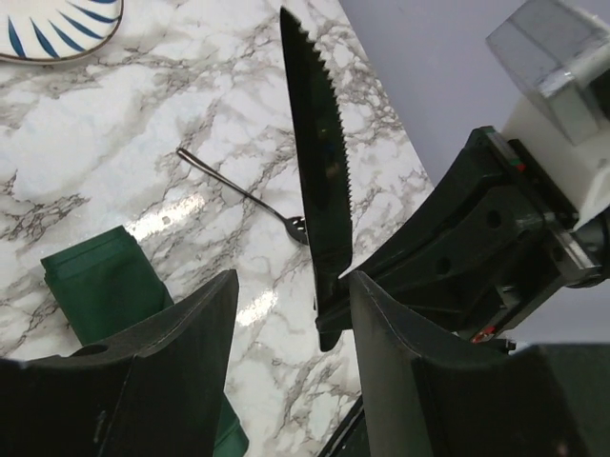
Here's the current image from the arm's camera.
Q: The point at (385, 221) — depth?
[A] 352 millimetres
[B] 617 millimetres
A: [B] 617 millimetres
Q: delta depth the point at (584, 314) vs the point at (559, 154)?
[A] 793 millimetres
[B] 561 millimetres
A: [B] 561 millimetres
Q: What distance is the point at (118, 112) from the camera at?
[A] 381 millimetres
[B] 1570 millimetres
[C] 187 millimetres
[D] 773 millimetres
A: [A] 381 millimetres
Q: what is distance between the point at (503, 164) and the point at (584, 314)
[A] 729 millimetres
[B] 1471 millimetres
A: [A] 729 millimetres
Q: Which is nearer in depth, the point at (79, 126) or the point at (503, 164)?
[A] the point at (503, 164)
[B] the point at (79, 126)
A: [A] the point at (503, 164)
Q: the depth at the point at (199, 147)?
[A] 431 millimetres
[B] 275 millimetres
A: [A] 431 millimetres
Q: What is the direct line distance between the point at (559, 154) and the point at (385, 221)?
[A] 474 millimetres
[B] 319 millimetres
A: [A] 474 millimetres
